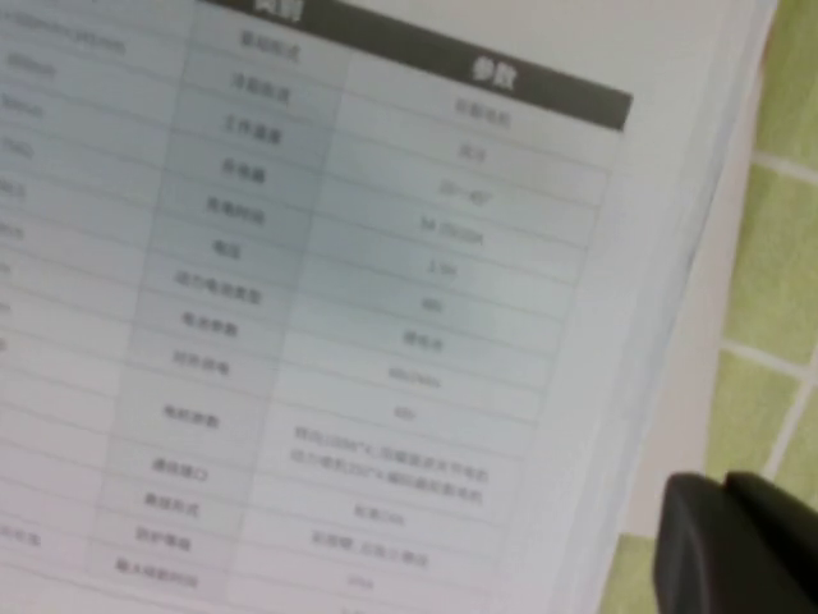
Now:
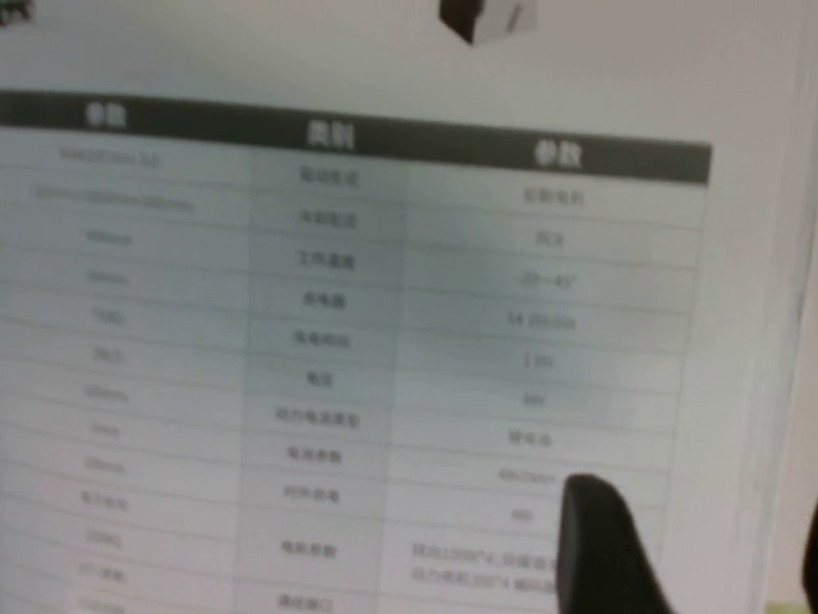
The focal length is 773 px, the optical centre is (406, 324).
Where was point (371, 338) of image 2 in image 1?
[285, 218]
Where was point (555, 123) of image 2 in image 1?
[498, 40]
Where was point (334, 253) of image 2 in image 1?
[262, 125]
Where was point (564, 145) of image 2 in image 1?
[501, 66]
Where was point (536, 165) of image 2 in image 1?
[472, 80]
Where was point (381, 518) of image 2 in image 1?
[266, 397]
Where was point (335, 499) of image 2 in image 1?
[225, 371]
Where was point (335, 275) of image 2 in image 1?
[260, 149]
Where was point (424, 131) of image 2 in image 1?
[372, 21]
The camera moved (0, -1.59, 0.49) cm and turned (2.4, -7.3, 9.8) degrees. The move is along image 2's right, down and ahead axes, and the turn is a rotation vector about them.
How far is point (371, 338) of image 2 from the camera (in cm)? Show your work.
Same point in image 1: (285, 218)
Lens distortion: small
With the camera's turn undone = (285, 218) rotated by (-2.4, 7.3, -9.8) degrees = (371, 265)
Disparity in y = 265 - 338 = -73 px
Pixels from centre = 265 - 324 = -59 px
Depth = (focal length × move down - pixels from centre × move ahead) / disparity = (773 × (-1.59) - (-59) × 0.49) / (-73) = (-1229.07 - (-28.91)) / (-73) = -1200.16 / (-73) = 16.4 cm
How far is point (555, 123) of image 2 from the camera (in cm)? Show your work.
Same point in image 1: (498, 40)
Lens distortion: small
With the camera's turn undone = (498, 40) rotated by (-2.4, 7.3, -9.8) degrees = (550, 51)
Disparity in y = 51 - 123 = -72 px
Pixels from centre = 51 - 324 = -273 px
Depth = (focal length × move down - pixels from centre × move ahead) / disparity = (773 × (-1.59) - (-273) × 0.49) / (-72) = (-1229.07 - (-133.77)) / (-72) = -1095.3 / (-72) = 15.2 cm
